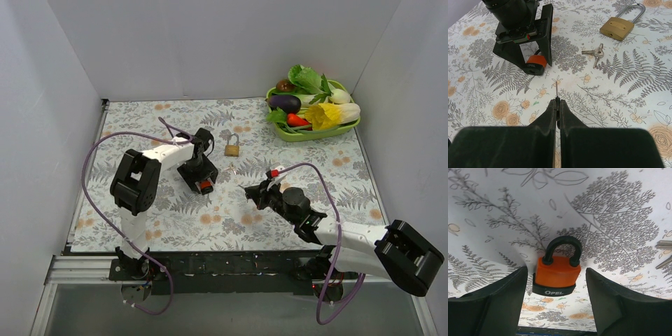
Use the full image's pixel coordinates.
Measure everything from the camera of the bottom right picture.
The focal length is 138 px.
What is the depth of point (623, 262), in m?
0.154
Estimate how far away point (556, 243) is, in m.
0.112
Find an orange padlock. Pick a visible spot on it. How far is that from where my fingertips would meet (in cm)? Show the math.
Where the fingertips would meet: pixel (556, 269), depth ≈ 14.9 cm
Orange padlock: pixel (557, 273), depth ≈ 12.4 cm
Ahead = object depth - fingertip depth = 12.4 - 14.9 = -2.5 cm
Right of the fingertips ≈ 0.1 cm
Down from the fingertips ≈ 0.0 cm
Straight-line distance = √(ahead² + right² + down²) = √((-2.5)² + 0.1² + 0.0²) = 2.5 cm
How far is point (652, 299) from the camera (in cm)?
6.8
